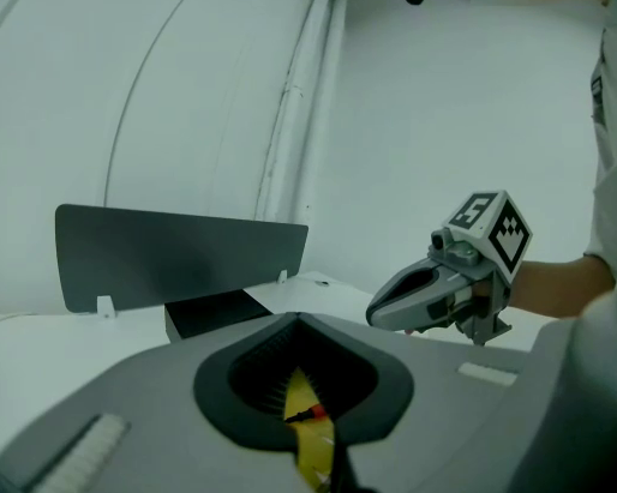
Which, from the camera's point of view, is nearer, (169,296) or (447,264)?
(447,264)

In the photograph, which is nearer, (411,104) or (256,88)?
(256,88)

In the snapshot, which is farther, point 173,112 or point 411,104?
point 411,104

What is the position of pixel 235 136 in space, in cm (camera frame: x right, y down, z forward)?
(-25.0, -38.0, 52.6)

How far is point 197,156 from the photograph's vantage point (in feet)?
1.47

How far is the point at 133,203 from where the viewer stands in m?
0.35

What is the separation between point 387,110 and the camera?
76.9 centimetres

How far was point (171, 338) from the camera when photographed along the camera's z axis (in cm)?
29.2

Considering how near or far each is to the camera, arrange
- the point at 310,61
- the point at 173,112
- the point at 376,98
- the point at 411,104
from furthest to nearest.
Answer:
the point at 376,98 → the point at 411,104 → the point at 310,61 → the point at 173,112

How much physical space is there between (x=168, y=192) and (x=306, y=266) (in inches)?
31.29

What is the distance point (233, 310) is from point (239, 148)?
1.731 ft

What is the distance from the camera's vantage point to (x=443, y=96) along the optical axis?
0.62 meters

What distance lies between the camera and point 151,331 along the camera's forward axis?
0.996ft

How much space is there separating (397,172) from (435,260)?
754 mm

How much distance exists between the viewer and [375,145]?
82.1 centimetres

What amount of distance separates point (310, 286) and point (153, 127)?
806mm

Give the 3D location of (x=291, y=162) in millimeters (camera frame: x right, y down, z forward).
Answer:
(-79, -391, 783)

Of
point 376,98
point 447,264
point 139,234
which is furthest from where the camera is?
point 376,98

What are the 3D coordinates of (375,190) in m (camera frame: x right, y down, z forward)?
(0.335, -0.275, 0.849)

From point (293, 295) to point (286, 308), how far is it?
0.11m

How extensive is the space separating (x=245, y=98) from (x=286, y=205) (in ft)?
1.61

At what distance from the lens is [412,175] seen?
762mm

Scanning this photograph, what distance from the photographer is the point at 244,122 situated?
20.91 inches
